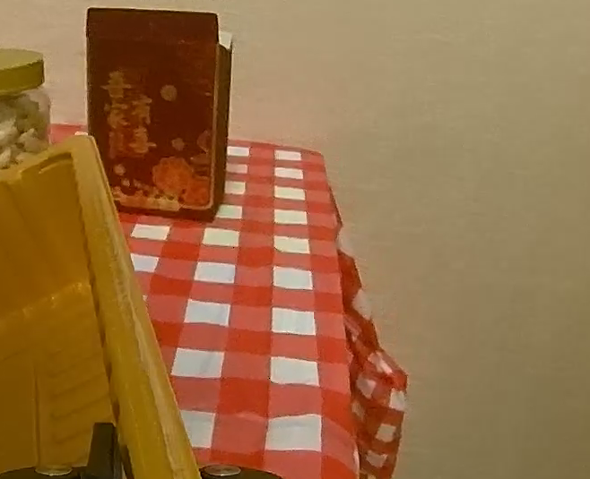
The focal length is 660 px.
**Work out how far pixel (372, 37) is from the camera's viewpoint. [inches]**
28.0 inches.

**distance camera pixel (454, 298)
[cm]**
83.5 centimetres.

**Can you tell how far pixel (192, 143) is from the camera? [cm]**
51.2 centimetres.

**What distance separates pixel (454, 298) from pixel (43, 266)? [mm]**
634 millimetres.

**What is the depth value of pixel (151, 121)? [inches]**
19.9 inches.

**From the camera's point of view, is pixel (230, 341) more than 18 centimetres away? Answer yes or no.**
Yes.

